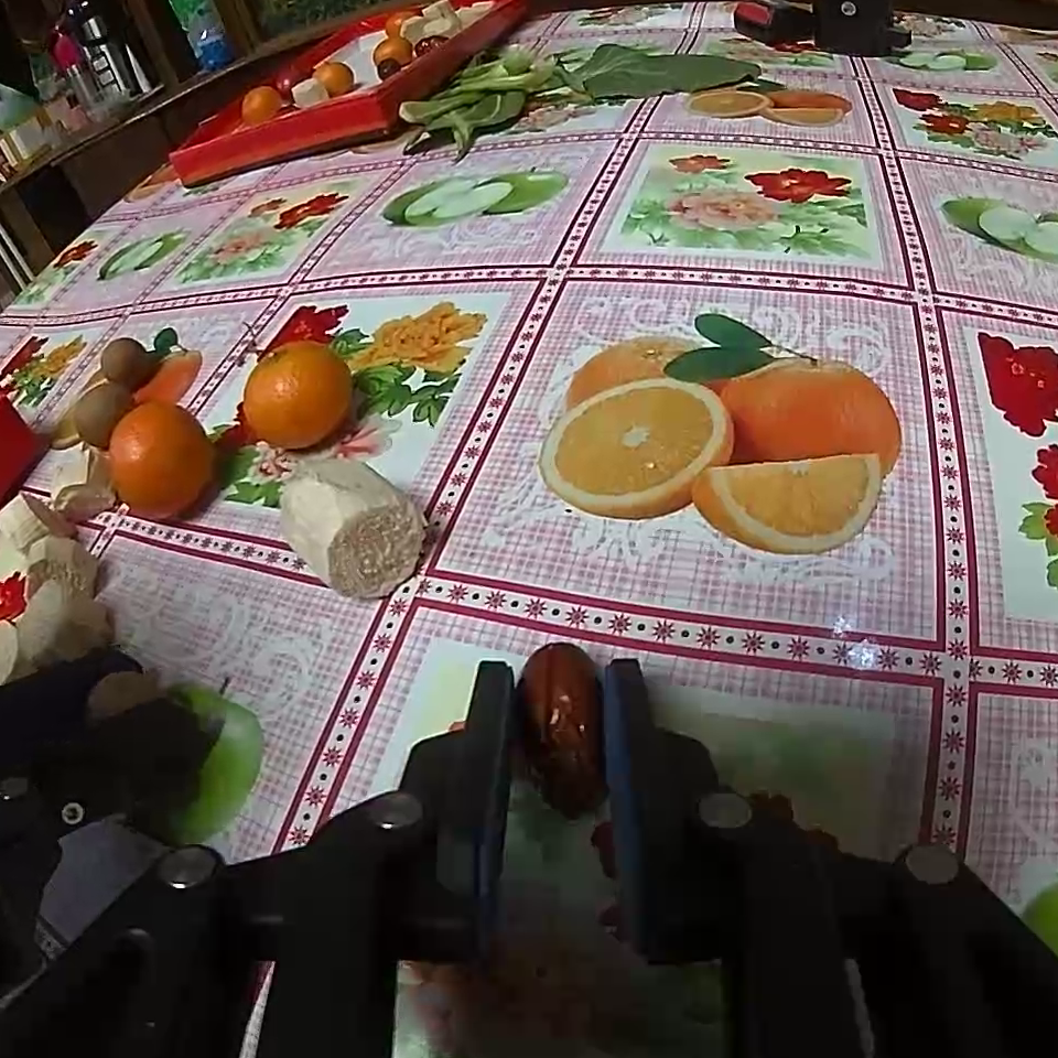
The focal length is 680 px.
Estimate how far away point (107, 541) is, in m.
0.191
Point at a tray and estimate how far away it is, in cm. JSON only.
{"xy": [354, 117], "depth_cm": 34.8}
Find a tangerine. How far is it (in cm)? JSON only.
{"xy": [299, 390], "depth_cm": 17.7}
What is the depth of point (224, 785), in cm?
13.1
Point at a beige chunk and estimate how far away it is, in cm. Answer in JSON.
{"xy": [348, 519], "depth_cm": 14.0}
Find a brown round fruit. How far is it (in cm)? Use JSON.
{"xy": [109, 400], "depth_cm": 21.5}
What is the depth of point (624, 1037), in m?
0.088
